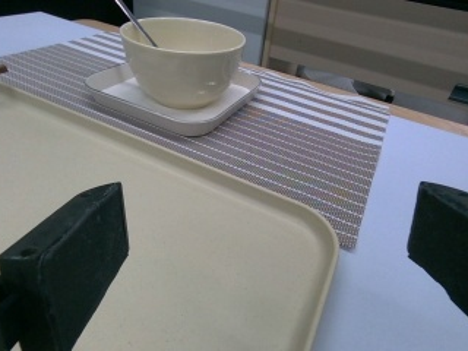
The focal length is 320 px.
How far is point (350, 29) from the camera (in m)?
1.267
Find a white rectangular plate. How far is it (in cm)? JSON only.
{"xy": [221, 284], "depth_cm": 17.0}
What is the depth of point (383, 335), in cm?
16.0
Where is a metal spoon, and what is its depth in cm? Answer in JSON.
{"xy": [132, 18], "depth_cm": 32.1}
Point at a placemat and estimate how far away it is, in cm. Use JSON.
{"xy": [299, 142], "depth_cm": 30.3}
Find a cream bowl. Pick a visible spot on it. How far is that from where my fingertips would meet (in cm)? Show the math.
Where the fingertips would meet: pixel (265, 193), depth ≈ 11.2 cm
Cream bowl: pixel (183, 69), depth ≈ 27.4 cm
Ahead = object depth - fingertip depth = 27.4 - 11.2 = 16.2 cm
Right of the fingertips ≈ -5.8 cm
Down from the fingertips ≈ -9.8 cm
Total distance = √(ahead² + right² + down²) = √(16.2² + (-5.8)² + (-9.8)²) = 19.8 cm
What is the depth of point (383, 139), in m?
0.326
